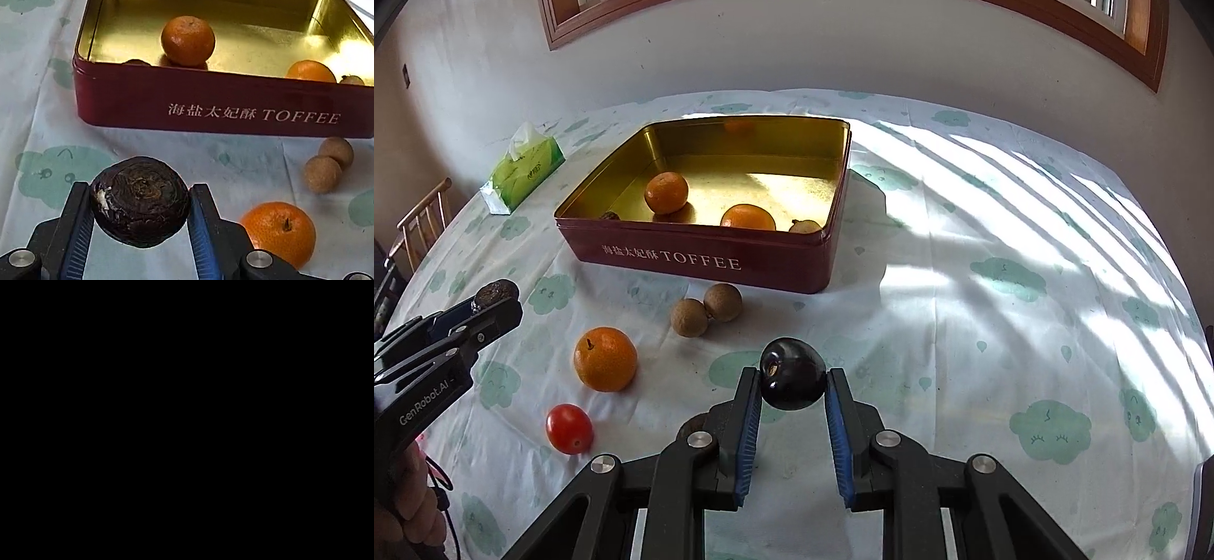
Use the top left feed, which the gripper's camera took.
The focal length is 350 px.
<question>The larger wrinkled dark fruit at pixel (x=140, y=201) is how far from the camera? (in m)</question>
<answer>0.106m</answer>
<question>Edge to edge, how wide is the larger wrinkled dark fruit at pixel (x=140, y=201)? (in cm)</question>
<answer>3.1cm</answer>
